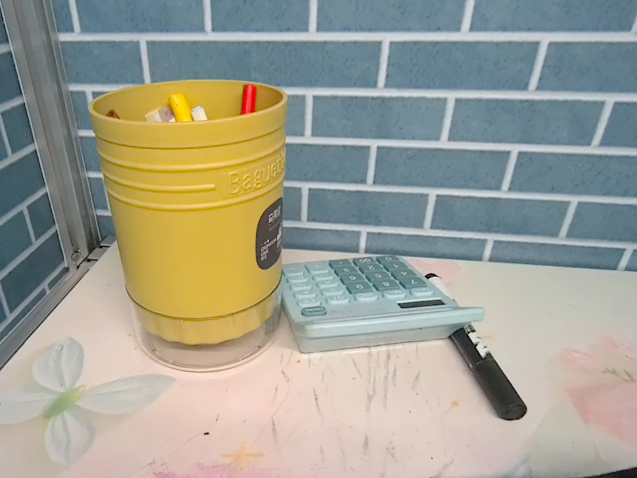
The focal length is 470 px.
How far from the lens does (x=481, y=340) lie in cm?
35.1

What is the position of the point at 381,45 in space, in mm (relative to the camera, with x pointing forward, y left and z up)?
(403, -46, 140)

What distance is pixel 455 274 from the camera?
43.4 centimetres

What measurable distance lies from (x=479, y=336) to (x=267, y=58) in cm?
26.3

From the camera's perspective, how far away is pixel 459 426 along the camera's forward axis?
0.276 metres

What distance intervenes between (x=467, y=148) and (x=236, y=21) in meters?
0.219

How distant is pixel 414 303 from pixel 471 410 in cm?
8.3

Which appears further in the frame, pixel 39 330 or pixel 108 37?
pixel 108 37

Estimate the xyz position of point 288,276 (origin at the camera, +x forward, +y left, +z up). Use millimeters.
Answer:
(375, 26, -30)

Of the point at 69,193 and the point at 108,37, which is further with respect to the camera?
the point at 69,193

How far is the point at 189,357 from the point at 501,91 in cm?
31.9

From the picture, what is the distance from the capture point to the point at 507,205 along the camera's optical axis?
464 millimetres

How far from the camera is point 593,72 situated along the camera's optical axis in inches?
16.49

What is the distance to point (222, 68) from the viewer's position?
406mm

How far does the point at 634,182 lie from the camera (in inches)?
18.11

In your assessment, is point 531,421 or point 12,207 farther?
point 12,207

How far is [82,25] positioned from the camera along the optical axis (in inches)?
15.29
